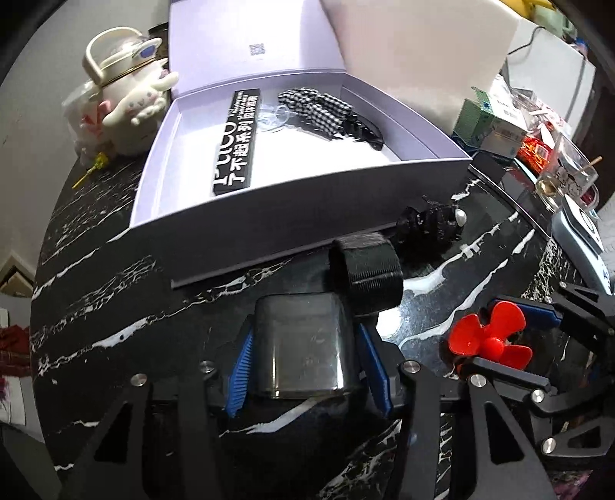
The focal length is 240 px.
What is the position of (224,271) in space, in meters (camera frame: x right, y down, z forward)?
(-0.052, 0.007, 0.144)

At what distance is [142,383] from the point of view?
2.38 inches

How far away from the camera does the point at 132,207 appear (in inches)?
7.15

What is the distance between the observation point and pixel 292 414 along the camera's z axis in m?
0.10

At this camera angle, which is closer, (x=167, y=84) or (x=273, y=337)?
(x=273, y=337)

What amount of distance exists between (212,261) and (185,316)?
3.9cm

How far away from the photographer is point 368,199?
13.5cm

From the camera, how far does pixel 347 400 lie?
0.11 m

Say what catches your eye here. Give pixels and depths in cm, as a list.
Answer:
- dark glossy rectangular case (304, 346): 8.8 cm

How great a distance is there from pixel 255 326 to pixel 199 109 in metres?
0.27

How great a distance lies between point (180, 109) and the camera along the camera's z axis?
0.21 m

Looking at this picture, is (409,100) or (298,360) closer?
(298,360)

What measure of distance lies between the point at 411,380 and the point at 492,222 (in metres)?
0.20

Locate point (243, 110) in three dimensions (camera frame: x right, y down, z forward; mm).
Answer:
(-56, -132, 172)

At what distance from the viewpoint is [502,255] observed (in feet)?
0.51

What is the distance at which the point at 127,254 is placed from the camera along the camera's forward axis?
0.501 feet

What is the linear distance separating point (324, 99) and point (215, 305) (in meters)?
0.23

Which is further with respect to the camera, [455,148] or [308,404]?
[455,148]
